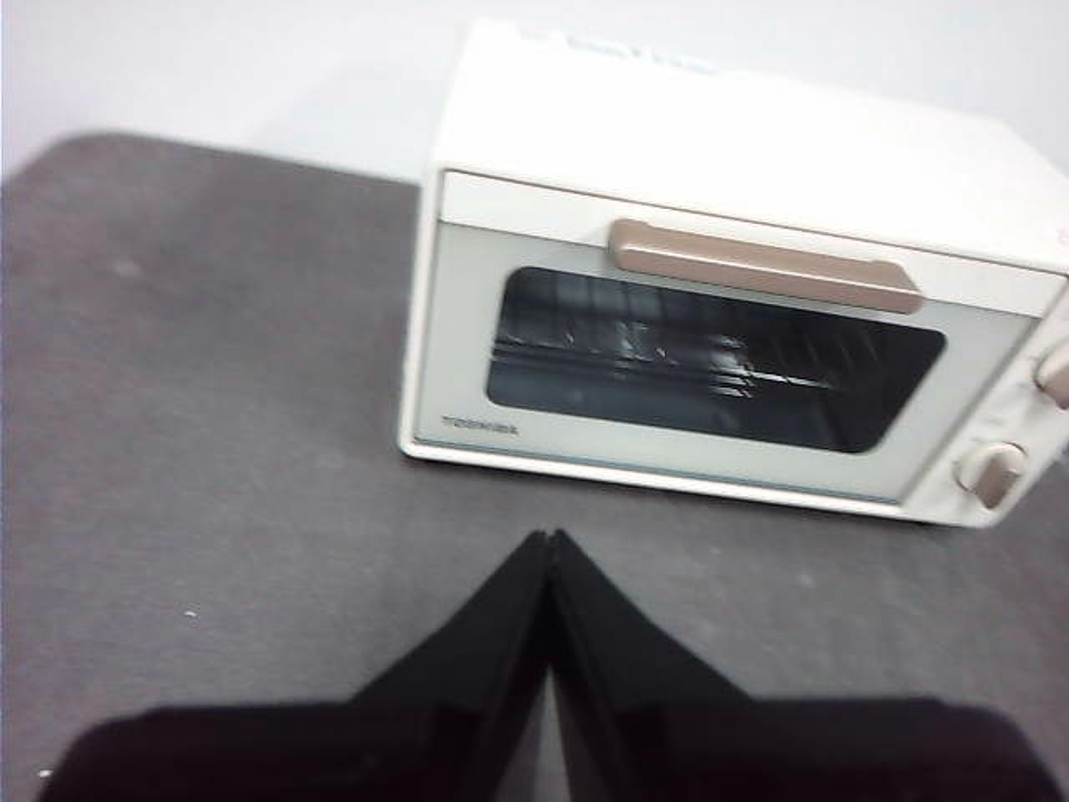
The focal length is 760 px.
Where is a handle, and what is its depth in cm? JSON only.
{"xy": [643, 249], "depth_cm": 30.5}
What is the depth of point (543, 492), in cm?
46.0
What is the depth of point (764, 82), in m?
0.470
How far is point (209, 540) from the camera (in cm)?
39.1
